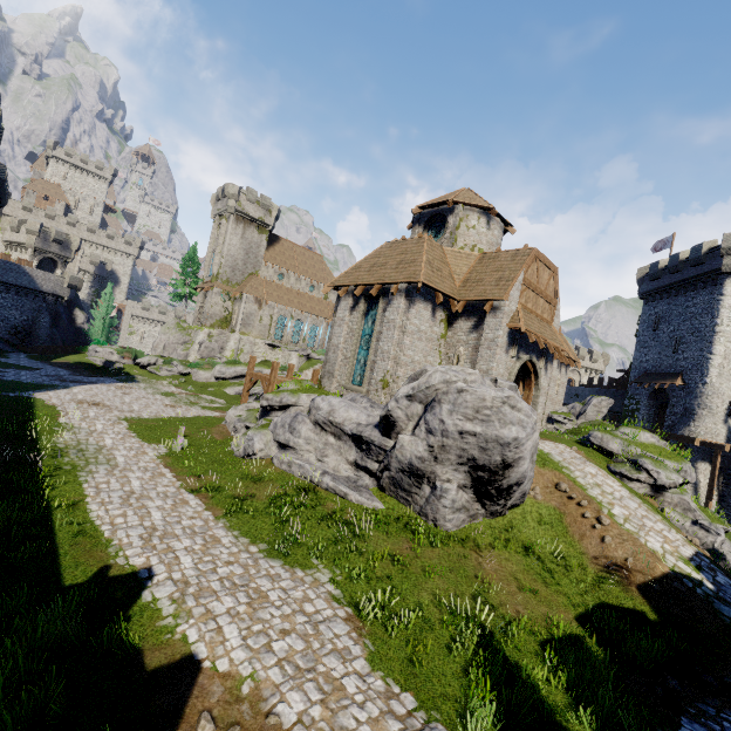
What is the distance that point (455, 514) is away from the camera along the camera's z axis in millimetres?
12791

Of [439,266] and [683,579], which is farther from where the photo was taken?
[439,266]

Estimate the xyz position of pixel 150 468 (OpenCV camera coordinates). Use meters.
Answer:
(-8.66, 4.12, 15.15)

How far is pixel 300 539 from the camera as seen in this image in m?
11.5

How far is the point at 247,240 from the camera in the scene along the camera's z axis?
54486 mm

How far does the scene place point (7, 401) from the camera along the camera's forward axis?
20837 mm

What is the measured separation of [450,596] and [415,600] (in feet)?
3.40

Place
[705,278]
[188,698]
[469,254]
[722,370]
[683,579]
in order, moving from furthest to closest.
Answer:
[705,278], [722,370], [469,254], [683,579], [188,698]

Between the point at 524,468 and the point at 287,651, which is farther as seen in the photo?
the point at 524,468

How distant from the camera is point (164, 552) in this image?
31.4 feet

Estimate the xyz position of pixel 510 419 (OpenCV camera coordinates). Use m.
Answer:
(4.47, 1.67, 11.56)

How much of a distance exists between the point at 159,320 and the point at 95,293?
37.8 ft

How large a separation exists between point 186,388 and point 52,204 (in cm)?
6552

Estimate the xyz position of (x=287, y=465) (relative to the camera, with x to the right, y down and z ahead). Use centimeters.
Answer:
(-331, 425, 1596)

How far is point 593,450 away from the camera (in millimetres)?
19167

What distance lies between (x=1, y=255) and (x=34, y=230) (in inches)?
213

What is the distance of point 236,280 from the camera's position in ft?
177

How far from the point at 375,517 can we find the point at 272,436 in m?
6.73

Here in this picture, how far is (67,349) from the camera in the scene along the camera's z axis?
163ft

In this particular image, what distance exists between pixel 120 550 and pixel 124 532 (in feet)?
2.73

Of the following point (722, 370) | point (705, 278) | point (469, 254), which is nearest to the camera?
point (469, 254)

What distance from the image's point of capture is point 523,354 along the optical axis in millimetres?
18801

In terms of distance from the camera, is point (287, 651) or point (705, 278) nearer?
point (287, 651)
